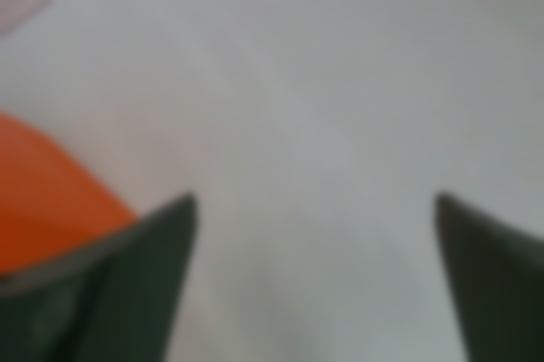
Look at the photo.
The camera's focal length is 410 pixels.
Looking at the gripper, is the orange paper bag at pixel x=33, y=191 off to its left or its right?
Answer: Hmm, left.
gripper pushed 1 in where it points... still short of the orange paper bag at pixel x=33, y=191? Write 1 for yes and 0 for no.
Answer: 1
